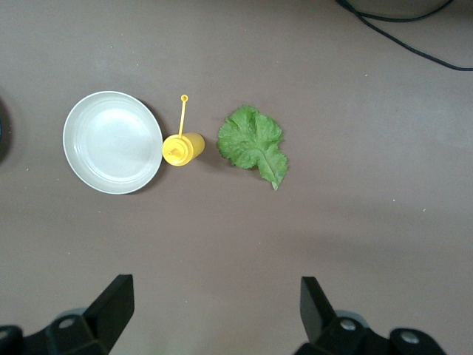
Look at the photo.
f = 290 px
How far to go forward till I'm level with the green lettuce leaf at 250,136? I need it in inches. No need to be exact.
16 in

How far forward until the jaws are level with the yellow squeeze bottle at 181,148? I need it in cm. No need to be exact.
26 cm

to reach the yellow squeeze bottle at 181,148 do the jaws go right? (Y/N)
N

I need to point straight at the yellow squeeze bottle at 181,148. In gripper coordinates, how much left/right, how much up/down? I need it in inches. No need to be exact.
3 in left, 3 in up

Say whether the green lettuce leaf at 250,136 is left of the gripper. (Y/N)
N

